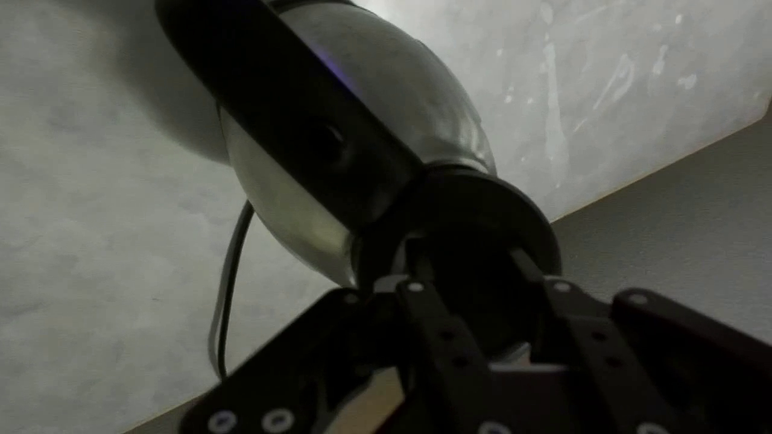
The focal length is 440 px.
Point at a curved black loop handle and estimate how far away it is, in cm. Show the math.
Position in the image: (291, 103)
Edges: (245, 130), (319, 58)
Apparent span = sqrt((319 - 245)**2 + (130 - 58)**2) = 103 px
Actual span ~ 3.7 cm
Depth = focal length * actual span / apparent span = 440 * 3.7 / 103 = 15.8 cm
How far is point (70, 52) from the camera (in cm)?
30.9
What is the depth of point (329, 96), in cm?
15.9
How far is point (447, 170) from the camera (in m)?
0.174
